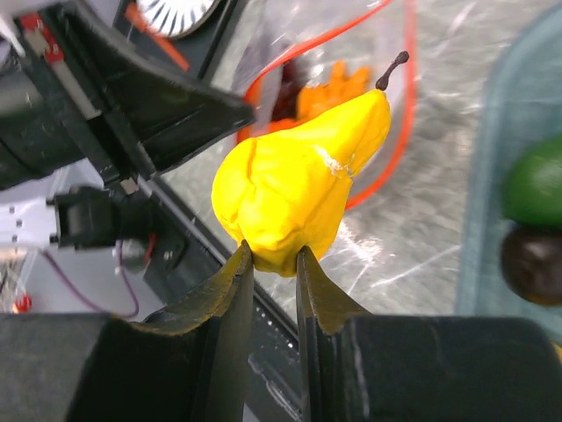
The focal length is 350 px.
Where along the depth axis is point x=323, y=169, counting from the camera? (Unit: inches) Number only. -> 5.3
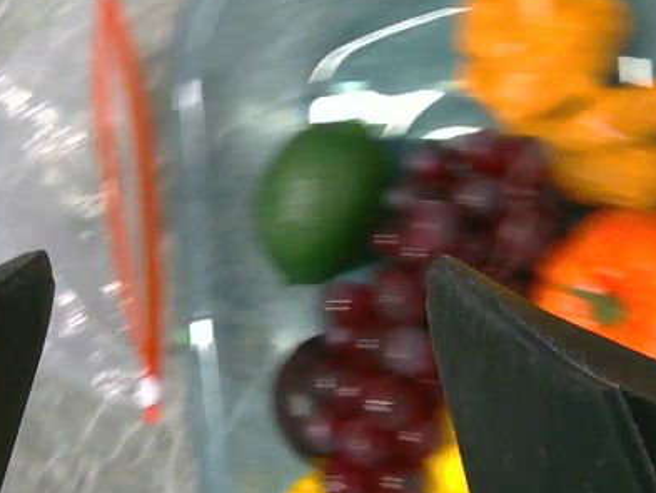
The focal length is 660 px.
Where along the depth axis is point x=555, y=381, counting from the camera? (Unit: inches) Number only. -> 3.5
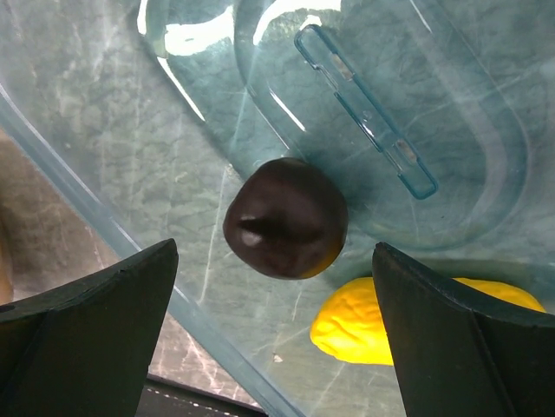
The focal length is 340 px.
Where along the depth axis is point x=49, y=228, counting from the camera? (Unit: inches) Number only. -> 12.8
